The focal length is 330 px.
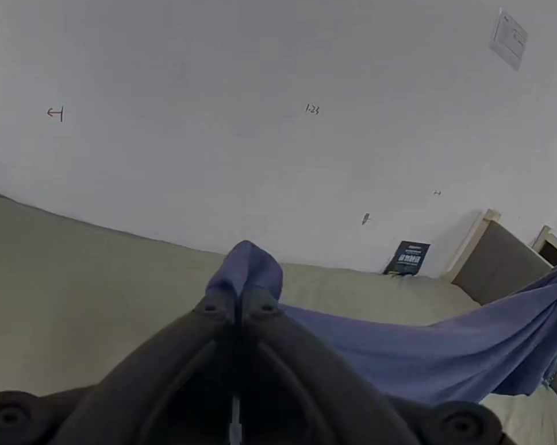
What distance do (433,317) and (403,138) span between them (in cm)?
60.5

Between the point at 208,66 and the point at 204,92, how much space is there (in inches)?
2.54

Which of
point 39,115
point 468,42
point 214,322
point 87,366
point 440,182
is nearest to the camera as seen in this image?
point 214,322

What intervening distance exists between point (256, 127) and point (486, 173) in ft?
3.247

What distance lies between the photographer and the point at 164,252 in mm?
847

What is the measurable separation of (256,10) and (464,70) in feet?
2.364

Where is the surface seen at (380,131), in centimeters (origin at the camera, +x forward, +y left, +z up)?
(91.9, -31.0, 26.1)

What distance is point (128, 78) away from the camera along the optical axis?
653 millimetres

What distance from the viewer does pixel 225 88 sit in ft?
2.400

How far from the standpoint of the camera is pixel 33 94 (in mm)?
600

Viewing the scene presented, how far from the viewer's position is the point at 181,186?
0.841 m

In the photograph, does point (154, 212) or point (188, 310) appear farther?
point (154, 212)

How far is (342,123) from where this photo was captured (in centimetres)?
87.0

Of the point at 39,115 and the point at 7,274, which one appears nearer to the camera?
the point at 7,274

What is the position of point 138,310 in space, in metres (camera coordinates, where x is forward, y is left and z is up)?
(0.637, 0.285, -0.196)

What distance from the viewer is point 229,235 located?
96.8 cm

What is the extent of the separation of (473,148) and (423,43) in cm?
48.4

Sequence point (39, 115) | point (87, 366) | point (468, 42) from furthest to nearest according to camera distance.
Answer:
point (468, 42)
point (39, 115)
point (87, 366)

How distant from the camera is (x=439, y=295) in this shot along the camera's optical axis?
1166mm

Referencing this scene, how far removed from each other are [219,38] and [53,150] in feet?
1.696

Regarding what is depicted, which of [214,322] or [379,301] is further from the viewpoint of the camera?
[379,301]

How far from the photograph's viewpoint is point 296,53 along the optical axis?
28.67 inches

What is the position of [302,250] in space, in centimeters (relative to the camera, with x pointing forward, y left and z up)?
(108.0, -8.0, -9.4)
